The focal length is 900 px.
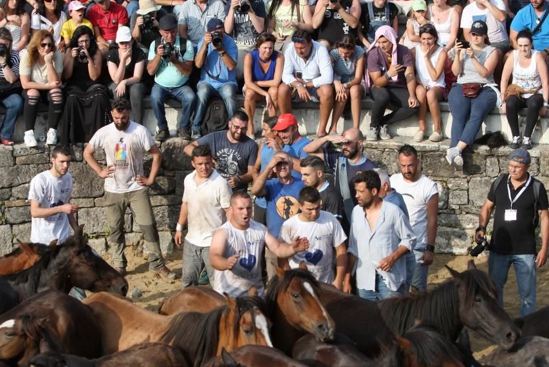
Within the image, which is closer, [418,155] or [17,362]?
[17,362]

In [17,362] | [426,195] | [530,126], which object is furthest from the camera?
[530,126]

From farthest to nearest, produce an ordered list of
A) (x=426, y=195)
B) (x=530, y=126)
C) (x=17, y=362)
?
(x=530, y=126), (x=426, y=195), (x=17, y=362)

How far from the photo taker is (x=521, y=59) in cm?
1135

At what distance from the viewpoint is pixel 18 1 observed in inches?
488

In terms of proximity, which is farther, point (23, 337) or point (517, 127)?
point (517, 127)

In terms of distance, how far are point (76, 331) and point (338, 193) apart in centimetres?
326

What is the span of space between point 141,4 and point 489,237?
222 inches

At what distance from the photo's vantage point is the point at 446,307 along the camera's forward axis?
6.94 metres

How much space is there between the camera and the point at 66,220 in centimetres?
1009

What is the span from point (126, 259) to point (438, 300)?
229 inches

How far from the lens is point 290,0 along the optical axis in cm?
1252

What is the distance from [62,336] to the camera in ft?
22.8

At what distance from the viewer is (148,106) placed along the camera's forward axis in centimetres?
1216

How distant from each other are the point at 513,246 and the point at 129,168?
4.75m

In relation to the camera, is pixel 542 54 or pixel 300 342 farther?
pixel 542 54

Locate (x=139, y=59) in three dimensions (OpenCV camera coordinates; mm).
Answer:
(-1779, -1635, 11916)

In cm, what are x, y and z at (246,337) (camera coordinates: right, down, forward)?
(-20, 110, 645)

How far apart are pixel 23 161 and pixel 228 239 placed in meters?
4.80

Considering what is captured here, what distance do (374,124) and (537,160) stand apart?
2.10 m

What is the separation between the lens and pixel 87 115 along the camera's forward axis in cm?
1177

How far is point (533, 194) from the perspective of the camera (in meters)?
8.84

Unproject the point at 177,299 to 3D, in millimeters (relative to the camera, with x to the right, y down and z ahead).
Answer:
(-841, 1003, 7798)
